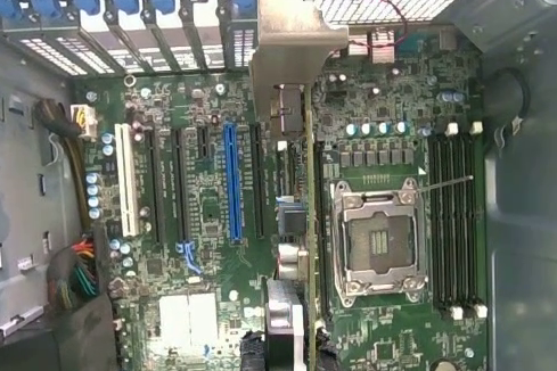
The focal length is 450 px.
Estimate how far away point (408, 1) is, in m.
0.28
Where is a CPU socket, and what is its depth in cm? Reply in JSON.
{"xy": [378, 260], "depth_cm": 36.5}
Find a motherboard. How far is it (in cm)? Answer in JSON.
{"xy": [194, 188], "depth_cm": 35.6}
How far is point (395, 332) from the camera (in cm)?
37.3
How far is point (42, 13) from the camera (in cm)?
23.1
